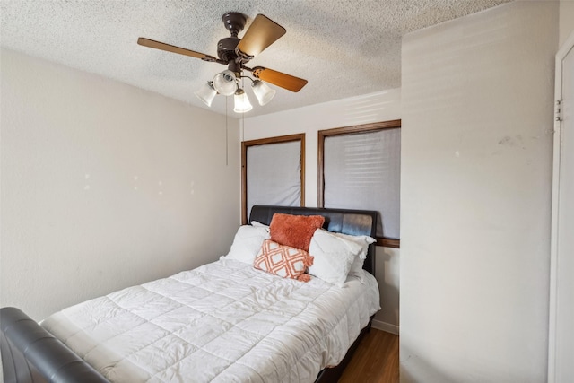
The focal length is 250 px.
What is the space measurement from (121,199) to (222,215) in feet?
4.12

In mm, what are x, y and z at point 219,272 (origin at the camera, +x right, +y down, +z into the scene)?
(-628, 749, 2342)

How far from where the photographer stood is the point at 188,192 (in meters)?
2.93

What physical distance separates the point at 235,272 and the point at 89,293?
3.97 ft

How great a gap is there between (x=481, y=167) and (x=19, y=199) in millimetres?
2939

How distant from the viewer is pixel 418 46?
4.95 feet

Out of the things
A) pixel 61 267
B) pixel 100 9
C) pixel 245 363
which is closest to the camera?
pixel 245 363

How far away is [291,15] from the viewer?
1404 millimetres

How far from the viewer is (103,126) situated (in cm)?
220

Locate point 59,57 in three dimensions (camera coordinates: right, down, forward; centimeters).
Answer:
(-169, -99, 188)

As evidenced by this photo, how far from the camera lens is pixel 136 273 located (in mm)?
2439

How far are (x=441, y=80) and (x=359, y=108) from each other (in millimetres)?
1295

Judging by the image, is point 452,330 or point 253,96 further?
point 253,96

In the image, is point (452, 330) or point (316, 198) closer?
point (452, 330)

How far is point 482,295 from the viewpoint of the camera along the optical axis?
1305 mm

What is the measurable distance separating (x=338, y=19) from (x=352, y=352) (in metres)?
2.39

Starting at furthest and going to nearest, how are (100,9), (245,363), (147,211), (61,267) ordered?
1. (147,211)
2. (61,267)
3. (100,9)
4. (245,363)

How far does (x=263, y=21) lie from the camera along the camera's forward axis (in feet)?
3.64

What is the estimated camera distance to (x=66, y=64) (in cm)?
197

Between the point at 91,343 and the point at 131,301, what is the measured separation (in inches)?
18.4

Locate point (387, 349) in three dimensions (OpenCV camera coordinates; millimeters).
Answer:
(891, 1406, 2248)

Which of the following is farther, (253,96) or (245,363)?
(253,96)

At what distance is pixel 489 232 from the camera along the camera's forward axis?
129cm
